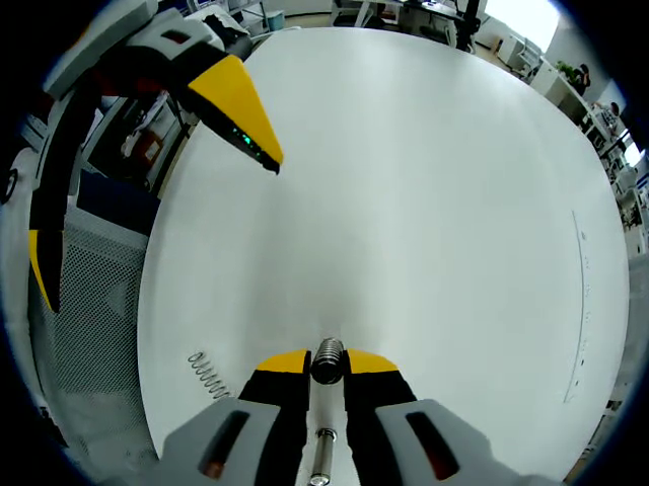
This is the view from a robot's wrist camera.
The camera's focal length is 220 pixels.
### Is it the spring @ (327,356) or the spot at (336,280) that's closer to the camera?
That would be the spring @ (327,356).

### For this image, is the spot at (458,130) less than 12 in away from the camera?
Yes.

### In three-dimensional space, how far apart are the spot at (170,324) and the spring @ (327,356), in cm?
They're about 15.5 cm apart.

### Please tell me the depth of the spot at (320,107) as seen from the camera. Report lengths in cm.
The camera is 20.0 cm from the spot at (320,107).

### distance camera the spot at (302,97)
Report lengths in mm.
The camera is 207 mm from the spot at (302,97).

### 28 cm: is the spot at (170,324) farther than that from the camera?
No.

